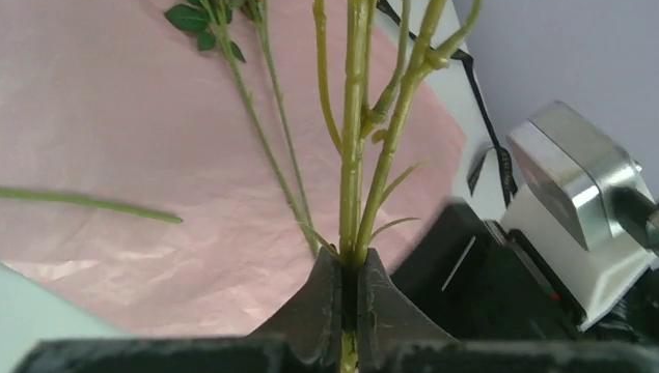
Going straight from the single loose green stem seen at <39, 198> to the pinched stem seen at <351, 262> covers 30.4 cm.
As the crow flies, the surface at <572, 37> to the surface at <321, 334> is 86.4 cm.
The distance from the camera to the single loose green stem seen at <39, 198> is 33.8 cm.
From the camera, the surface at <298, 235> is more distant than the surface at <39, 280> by 15.8 cm.
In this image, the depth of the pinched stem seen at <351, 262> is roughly 12.5 cm.
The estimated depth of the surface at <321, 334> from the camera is 7.8 cm.
